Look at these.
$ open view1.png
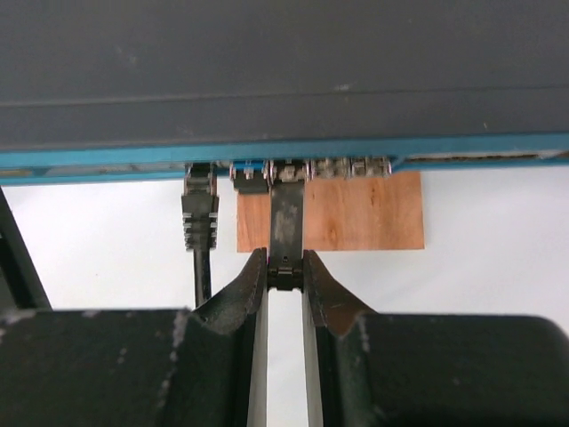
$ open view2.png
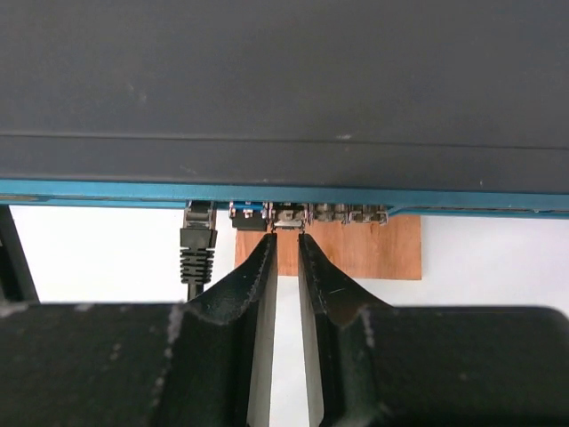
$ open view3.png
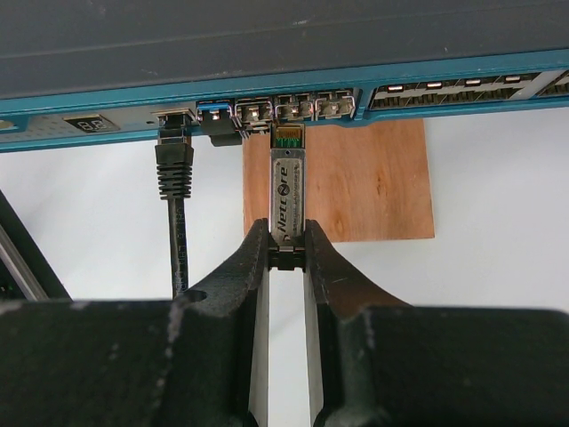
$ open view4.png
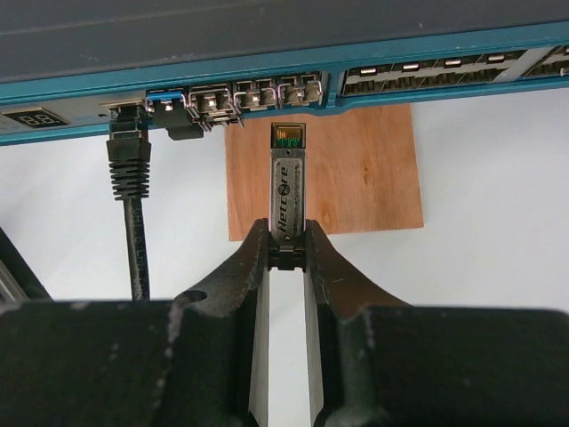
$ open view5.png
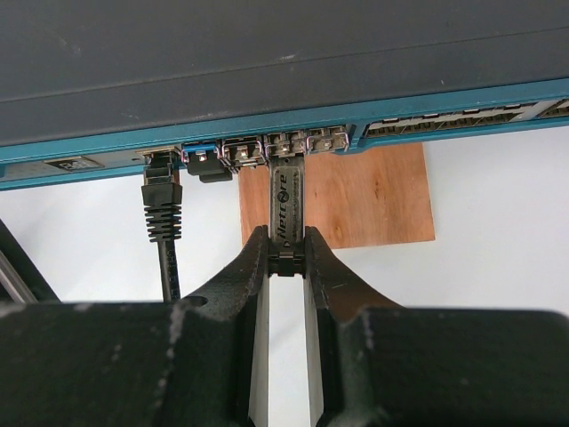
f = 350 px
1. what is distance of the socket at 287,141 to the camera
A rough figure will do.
0.11 m
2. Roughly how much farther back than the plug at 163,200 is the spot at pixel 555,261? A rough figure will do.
0.26 m
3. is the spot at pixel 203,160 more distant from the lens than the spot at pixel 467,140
nope
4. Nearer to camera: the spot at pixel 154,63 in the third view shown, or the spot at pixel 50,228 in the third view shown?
the spot at pixel 154,63 in the third view shown
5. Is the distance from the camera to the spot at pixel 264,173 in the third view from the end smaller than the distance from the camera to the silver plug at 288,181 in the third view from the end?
nope
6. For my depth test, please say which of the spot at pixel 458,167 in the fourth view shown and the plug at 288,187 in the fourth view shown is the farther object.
the spot at pixel 458,167 in the fourth view shown
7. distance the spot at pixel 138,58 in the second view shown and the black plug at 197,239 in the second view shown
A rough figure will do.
0.08 m
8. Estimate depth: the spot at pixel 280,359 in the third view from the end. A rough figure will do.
0.42 m
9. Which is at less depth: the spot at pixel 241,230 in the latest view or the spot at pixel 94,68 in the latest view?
the spot at pixel 94,68 in the latest view
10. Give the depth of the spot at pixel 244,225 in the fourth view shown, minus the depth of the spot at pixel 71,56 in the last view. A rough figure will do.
0.31 m
